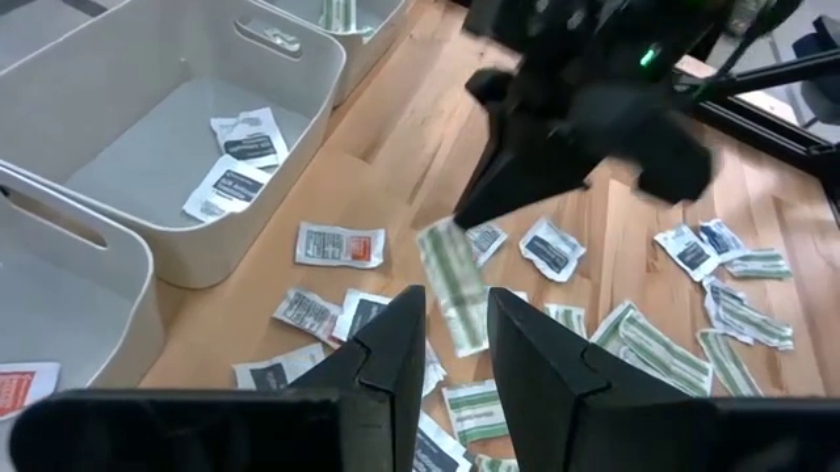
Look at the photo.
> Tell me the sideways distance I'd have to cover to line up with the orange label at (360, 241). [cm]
Left: 5.8 cm.
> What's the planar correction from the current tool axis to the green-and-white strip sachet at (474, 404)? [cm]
Right: 2.3 cm; down: 13.9 cm.
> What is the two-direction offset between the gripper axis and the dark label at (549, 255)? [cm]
Right: 9.7 cm; down: 8.1 cm.
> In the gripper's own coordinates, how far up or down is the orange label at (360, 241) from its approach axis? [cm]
Down: 5.5 cm.
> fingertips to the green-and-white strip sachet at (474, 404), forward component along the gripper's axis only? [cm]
12.5 cm.
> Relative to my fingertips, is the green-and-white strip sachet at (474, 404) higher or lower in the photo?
Lower.
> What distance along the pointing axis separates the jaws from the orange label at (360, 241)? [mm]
203 mm.
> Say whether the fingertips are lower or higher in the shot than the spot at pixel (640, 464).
Higher.
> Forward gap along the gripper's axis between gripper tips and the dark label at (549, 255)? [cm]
24.0 cm.
